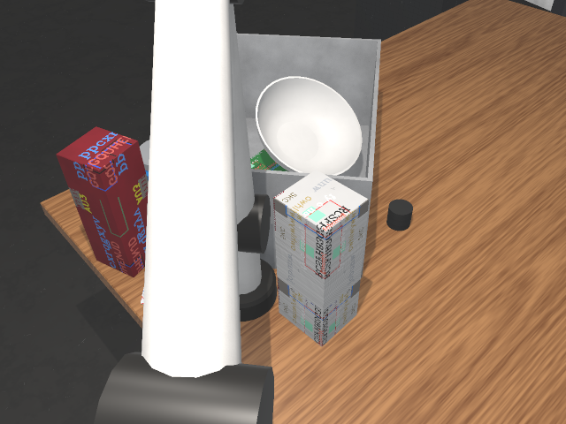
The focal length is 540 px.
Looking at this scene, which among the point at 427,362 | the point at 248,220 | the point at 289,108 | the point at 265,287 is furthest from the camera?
the point at 289,108

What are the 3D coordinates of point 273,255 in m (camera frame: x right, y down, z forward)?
(-0.013, 0.060, 0.732)

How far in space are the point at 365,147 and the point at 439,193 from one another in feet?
0.534

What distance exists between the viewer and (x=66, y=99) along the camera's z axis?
2.319 meters

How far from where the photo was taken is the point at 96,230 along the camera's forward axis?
711 mm

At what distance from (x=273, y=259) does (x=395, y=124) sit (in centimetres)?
42.4

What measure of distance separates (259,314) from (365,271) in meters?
0.164

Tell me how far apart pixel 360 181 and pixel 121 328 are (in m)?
1.013

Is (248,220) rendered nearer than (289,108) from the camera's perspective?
Yes

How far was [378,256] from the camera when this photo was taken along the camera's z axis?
29.99 inches

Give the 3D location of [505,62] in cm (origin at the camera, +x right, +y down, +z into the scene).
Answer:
(49.1, -33.1, 118.1)

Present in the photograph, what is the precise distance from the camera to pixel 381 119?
1.024 metres

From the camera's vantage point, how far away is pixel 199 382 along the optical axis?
0.834ft

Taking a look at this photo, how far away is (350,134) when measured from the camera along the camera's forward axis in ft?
2.843

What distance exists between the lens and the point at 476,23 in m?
1.337

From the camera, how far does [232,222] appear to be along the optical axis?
1.008 feet

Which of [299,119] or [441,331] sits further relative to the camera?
[299,119]

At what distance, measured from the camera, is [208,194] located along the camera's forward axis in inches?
11.80

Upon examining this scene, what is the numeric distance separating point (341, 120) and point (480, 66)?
47.5 cm

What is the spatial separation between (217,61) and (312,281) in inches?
12.18

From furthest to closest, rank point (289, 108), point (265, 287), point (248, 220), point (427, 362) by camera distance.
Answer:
point (289, 108) → point (265, 287) → point (427, 362) → point (248, 220)

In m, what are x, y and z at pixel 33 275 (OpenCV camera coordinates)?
(-0.732, 0.185, 1.569)

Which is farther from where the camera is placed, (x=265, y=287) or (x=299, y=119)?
(x=299, y=119)
